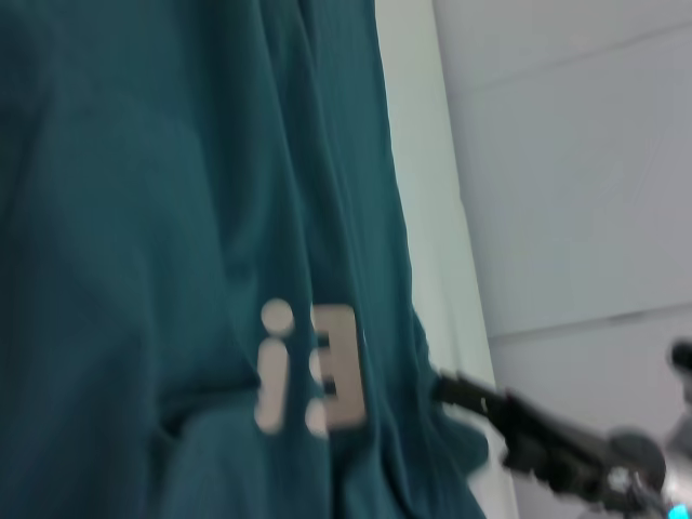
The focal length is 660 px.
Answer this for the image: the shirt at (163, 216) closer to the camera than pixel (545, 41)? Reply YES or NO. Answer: YES
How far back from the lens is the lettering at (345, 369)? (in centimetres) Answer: 31.2
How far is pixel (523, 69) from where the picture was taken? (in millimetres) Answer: 1019
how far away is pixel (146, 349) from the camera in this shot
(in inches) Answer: 7.2
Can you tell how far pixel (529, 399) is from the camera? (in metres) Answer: 0.907
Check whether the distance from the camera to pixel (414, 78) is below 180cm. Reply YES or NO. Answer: YES
